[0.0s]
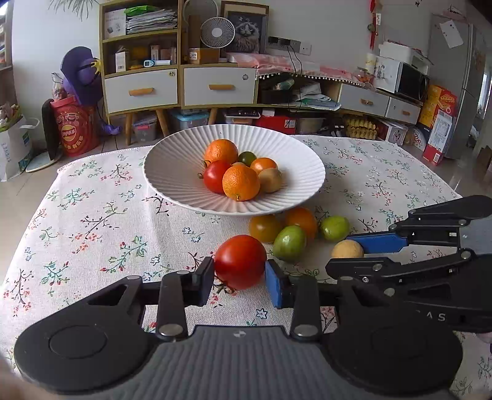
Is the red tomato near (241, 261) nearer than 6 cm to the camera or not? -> No.
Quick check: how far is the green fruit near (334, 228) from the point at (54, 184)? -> Roughly 38.9 cm.
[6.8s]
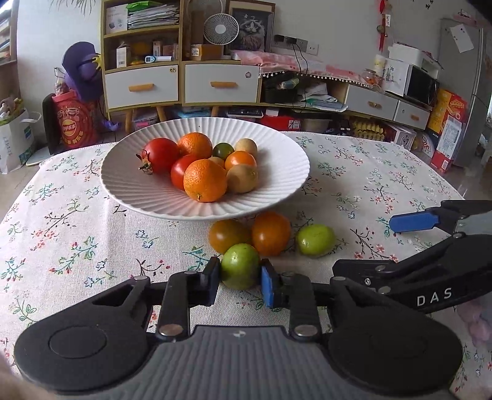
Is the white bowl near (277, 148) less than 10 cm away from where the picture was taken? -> No.
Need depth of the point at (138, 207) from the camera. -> Roughly 14.4 cm.
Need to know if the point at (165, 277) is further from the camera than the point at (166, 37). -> No.
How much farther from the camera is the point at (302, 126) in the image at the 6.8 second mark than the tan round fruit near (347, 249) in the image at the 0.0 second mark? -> 104.4 cm.
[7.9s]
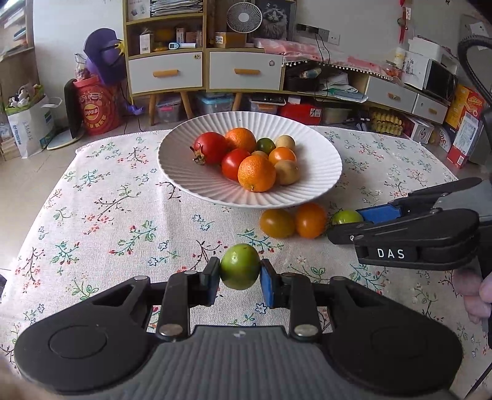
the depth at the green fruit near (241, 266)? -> Roughly 13.6 cm.
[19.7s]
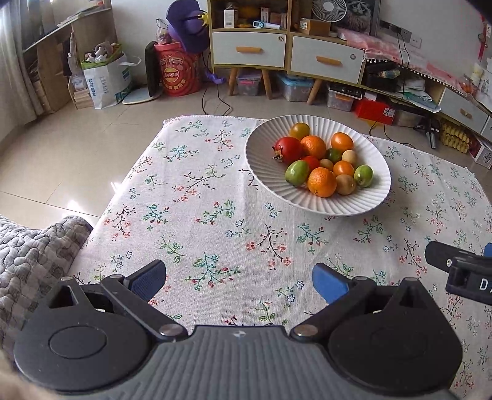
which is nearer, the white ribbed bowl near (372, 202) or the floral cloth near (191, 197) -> The white ribbed bowl.
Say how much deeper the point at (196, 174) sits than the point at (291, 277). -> Roughly 9.4 cm.
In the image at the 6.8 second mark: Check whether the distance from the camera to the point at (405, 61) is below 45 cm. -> No.
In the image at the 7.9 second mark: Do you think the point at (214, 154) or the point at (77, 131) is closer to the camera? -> The point at (214, 154).
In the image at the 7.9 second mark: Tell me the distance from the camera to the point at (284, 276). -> Roughly 11.1 cm.
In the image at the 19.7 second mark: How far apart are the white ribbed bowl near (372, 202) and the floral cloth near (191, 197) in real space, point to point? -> Roughly 22.6 cm.
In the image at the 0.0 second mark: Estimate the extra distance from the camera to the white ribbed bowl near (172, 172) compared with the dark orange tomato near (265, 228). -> Roughly 4.6 cm.
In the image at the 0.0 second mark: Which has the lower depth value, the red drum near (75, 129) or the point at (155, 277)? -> The point at (155, 277).
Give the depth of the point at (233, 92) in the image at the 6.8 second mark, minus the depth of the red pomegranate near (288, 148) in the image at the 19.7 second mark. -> 70.1 cm.
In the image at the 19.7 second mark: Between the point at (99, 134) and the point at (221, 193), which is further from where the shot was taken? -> The point at (99, 134).
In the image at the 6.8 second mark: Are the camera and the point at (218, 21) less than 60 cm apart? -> No.
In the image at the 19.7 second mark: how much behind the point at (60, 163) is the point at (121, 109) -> Roughly 26.4 cm.
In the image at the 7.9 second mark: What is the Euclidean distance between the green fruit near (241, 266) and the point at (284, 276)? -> Roughly 3.3 cm.
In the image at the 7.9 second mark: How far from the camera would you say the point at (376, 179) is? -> Roughly 29.1 cm.
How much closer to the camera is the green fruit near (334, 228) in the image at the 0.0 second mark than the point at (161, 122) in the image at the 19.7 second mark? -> 81.2 cm.
